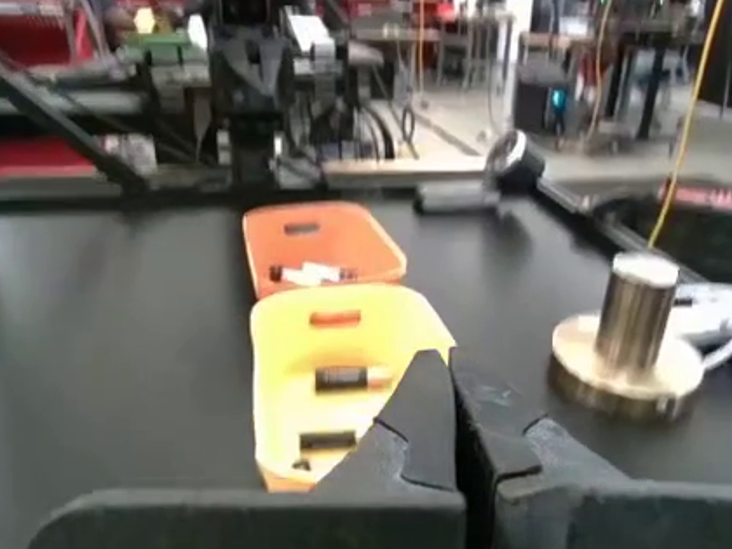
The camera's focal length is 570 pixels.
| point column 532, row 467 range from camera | 6.3 cm. |
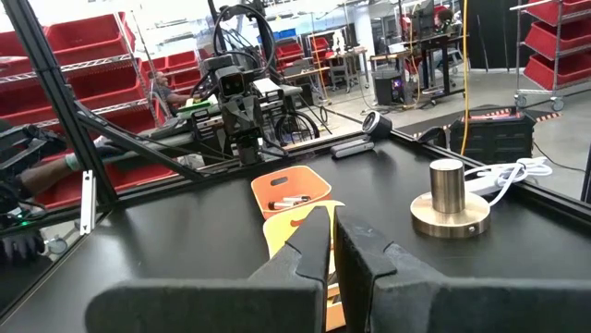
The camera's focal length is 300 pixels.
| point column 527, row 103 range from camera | 341.7 cm. |
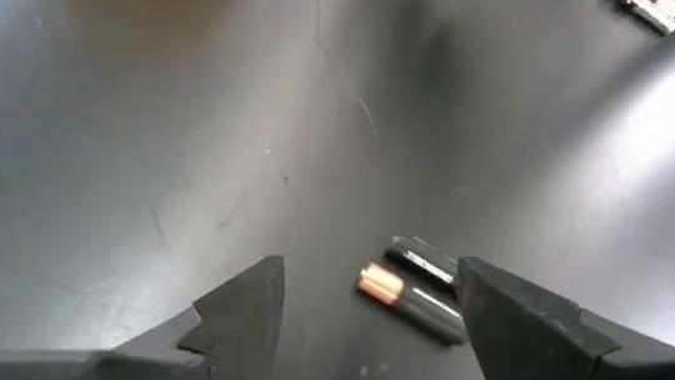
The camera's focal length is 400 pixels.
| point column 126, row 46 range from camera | 17.4 cm. |
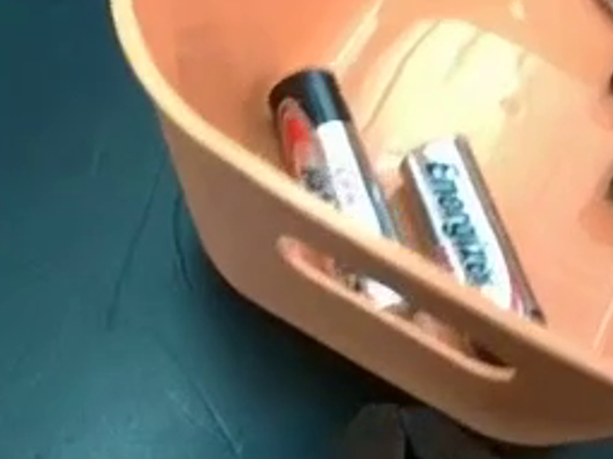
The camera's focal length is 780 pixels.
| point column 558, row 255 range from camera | 16.8 cm. |
